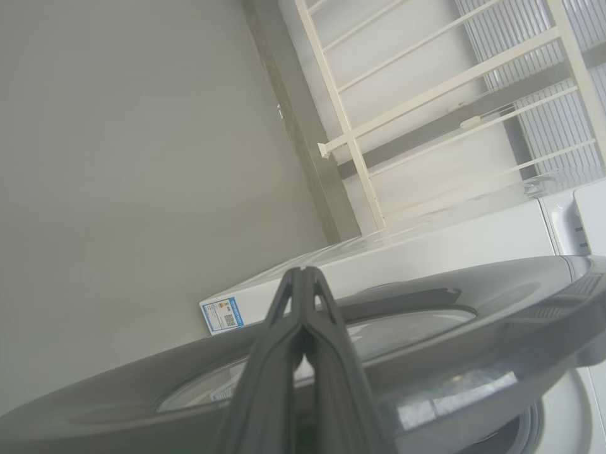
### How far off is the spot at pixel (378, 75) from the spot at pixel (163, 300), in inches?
36.6 in

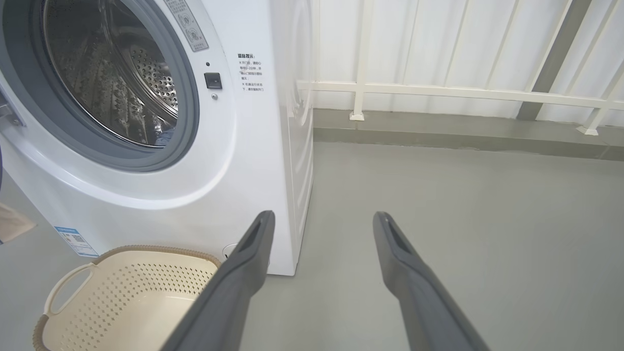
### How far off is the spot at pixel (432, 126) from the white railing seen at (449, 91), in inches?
6.2 in

